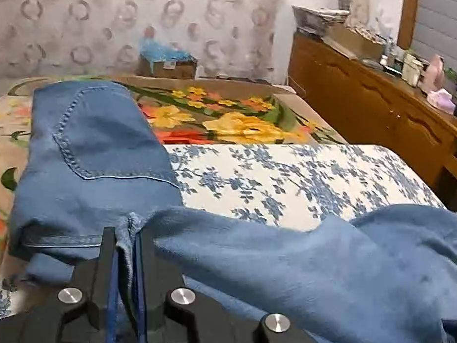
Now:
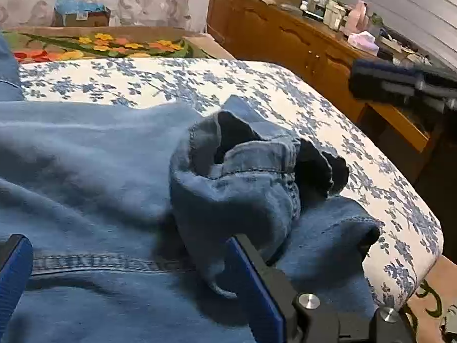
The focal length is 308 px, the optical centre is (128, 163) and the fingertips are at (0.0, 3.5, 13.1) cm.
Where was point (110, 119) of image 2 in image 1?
[304, 246]
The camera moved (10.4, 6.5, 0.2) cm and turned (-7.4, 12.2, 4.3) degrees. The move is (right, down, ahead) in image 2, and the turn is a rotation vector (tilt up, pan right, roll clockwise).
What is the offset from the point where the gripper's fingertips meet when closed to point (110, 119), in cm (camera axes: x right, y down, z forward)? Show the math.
Match in image 1: (304, 246)
Lens distortion: too large to triangulate
Depth by eye ≈ 24.0 cm
Right of the camera = (x - centre x) × depth / focal length = (110 - 128) × 24.0 / 308 = -1.4 cm
Down from the camera = (y - centre y) × depth / focal length = (119 - 163) × 24.0 / 308 = -3.4 cm
Offset = (right, down, depth) - fingertips = (-1.4, -3.4, 24.0) - (0.0, 3.5, 13.1) = (-1.4, -6.9, 10.9) cm
Would the fingertips close on that exact spot? no
